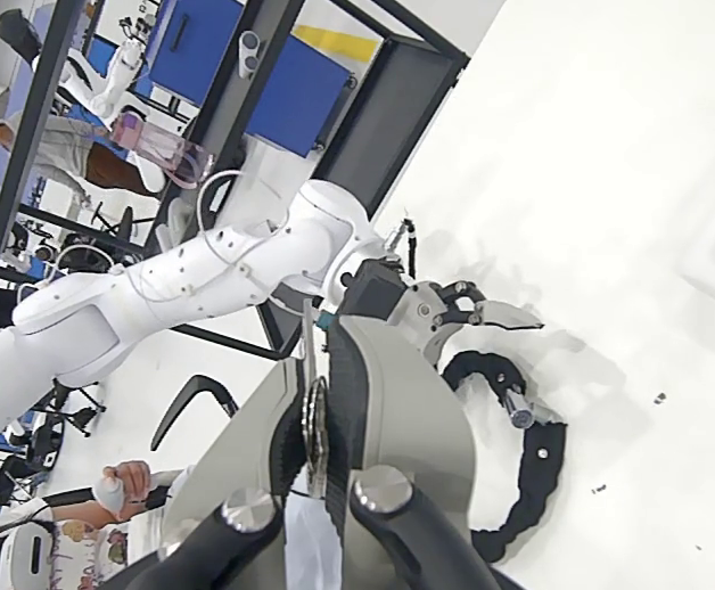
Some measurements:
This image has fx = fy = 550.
Camera-wise, the key seen at <312, 416> or the surface at <420, 508>, which is closer?
surface at <420, 508>
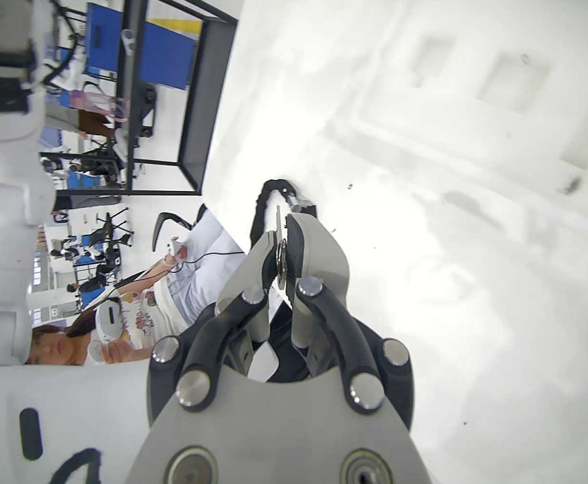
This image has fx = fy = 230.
Camera-wise, the surface at <96, 18> or the surface at <193, 299>, which is closer?
surface at <193, 299>
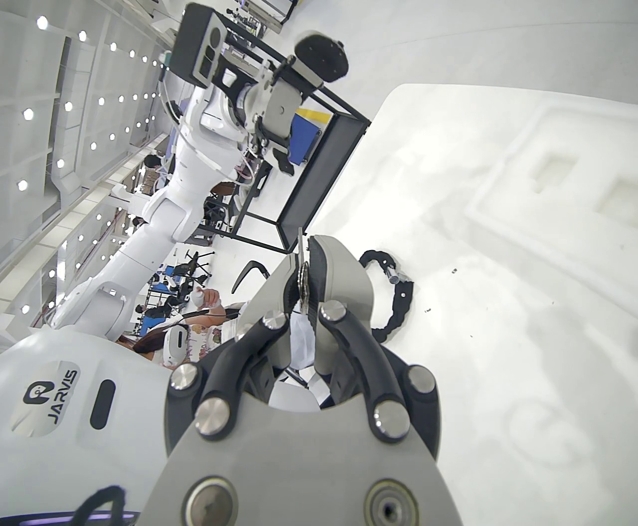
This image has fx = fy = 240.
Camera-wise, the surface at <514, 306> or the surface at <229, 256>, which is closer?
surface at <514, 306>
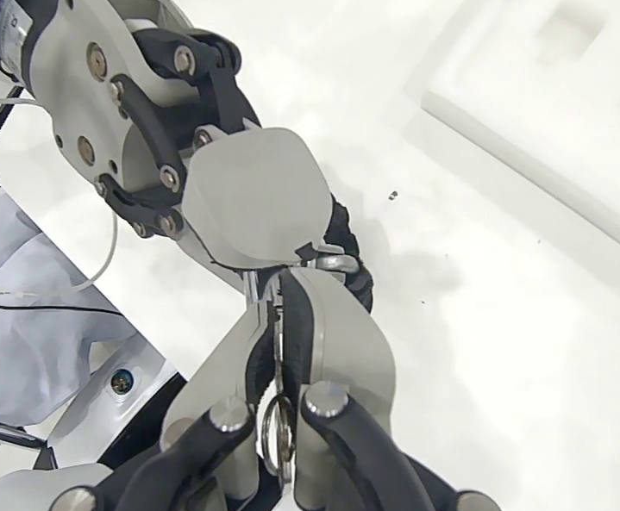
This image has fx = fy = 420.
Camera-wise, the surface at <306, 171> or the surface at <609, 451>, which is closer?
surface at <306, 171>
